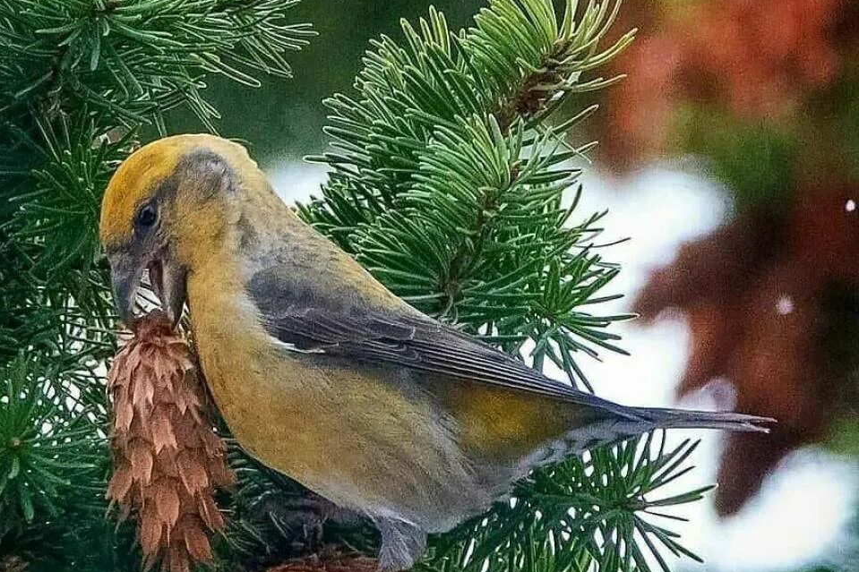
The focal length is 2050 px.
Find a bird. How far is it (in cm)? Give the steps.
Pixel: (340, 359)
Edge pixels: (105, 194), (516, 480)
Apparent size = √((516 - 105)² + (480 - 194)²) = 501 px
Real size ≈ 11.3 cm
Distance from the camera = focal length · real size / apparent size = 2050 · 11.3 / 501 = 46.2 cm
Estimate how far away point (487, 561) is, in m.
0.463
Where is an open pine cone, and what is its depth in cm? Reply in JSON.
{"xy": [165, 449], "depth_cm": 39.6}
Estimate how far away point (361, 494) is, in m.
0.440
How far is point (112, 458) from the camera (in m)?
0.405
